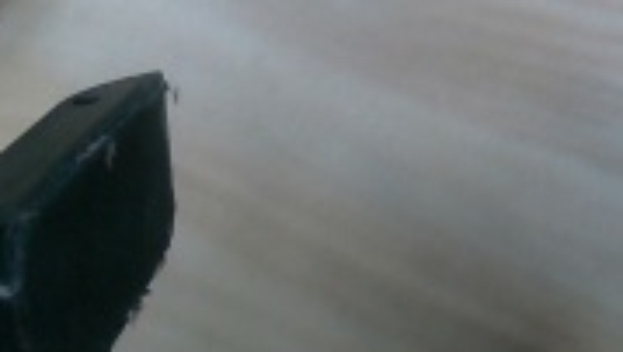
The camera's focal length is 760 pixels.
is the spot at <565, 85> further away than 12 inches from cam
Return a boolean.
false
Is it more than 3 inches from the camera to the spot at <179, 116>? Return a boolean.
true
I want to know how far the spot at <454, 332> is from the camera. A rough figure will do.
around 5 inches
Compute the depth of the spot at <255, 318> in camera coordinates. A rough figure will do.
around 6 inches
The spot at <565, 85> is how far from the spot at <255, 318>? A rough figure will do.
around 3 inches
